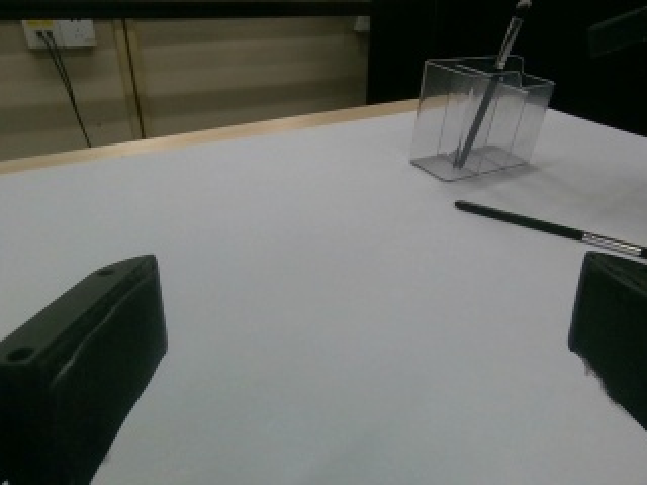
The depth at the surface at (x=591, y=292) is 8.6 centimetres.
In this image, the depth of the surface at (x=625, y=201) is roughly 40.6 centimetres.
Of the surface at (x=502, y=61) and the surface at (x=358, y=61), the one with the larger depth is the surface at (x=358, y=61).
As far as I can tell, the surface at (x=251, y=98) is 163.0 centimetres from the camera.
From where the picture was taken, the surface at (x=195, y=63) is about 146.6 centimetres away.
A string stretched from the surface at (x=502, y=61) to the surface at (x=484, y=27) would measure 90.1 centimetres.
The distance of the surface at (x=195, y=63) from the surface at (x=625, y=201) is about 139.4 centimetres.
The z-distance from the camera to the surface at (x=484, y=27) is 114.4 centimetres.
